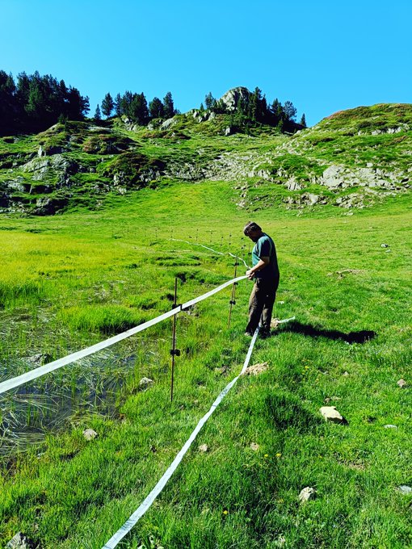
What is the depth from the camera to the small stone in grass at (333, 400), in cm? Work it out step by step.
Edges: (325, 398), (340, 400)
Real size across the line of sight ≈ 29.9 cm
Size in the image = √((340 - 325)² + (400 - 398)²) = 15 px
Focal length ≈ 290 px
Distance from the camera = focal length · real size / size in the image = 290 · 29.9 / 15 = 578.1 cm
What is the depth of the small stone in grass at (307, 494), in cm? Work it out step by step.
Edges: (298, 498), (316, 490)
Real size across the line of sight ≈ 24.0 cm
Size in the image = √((316 - 298)² + (498 - 490)²) = 20 px
Distance from the camera = focal length · real size / size in the image = 290 · 24.0 / 20 = 348.0 cm
